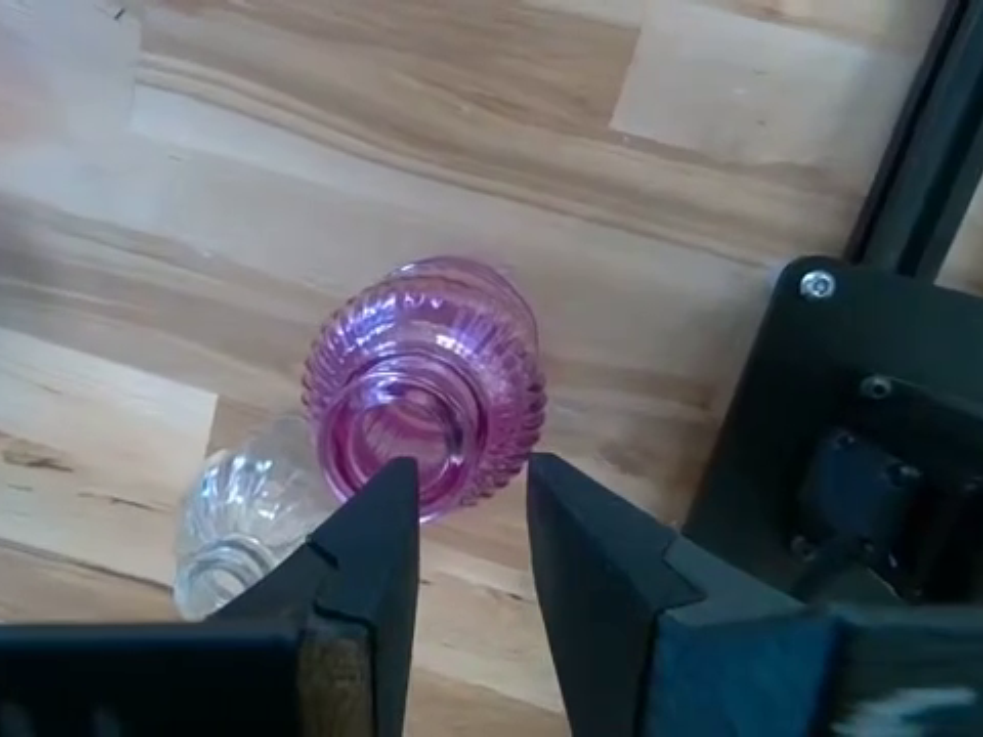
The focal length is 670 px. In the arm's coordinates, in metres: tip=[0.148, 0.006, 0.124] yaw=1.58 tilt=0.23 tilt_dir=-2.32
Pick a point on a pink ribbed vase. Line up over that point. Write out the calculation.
Pink ribbed vase: at (422, 383)
Going straight down, the gripper lands at: (485, 447)
Error right in the picture: about -0.013 m
Error up in the picture: about 0.011 m
Picture right, in the arm's axes = (cos(yaw), sin(yaw)) = (cos(1.58), sin(1.58)) = (-0.009, 1.000)
Picture up, in the arm's axes = (-sin(yaw), cos(yaw)) = (-1.000, -0.009)
Move = error right * picture right + error up * picture up = -0.013 * (-0.009, 1.000) + 0.011 * (-1.000, -0.009) = (-0.011, -0.013) m
New position = tip + move = (0.148, 0.006) + (-0.011, -0.013) = (0.137, -0.007) m
Length of the move = sqrt((-0.011)^2 + (-0.013)^2) = 0.017 m
Already lined up (within 0.02 m)? 0.017 < 0.02, so yes
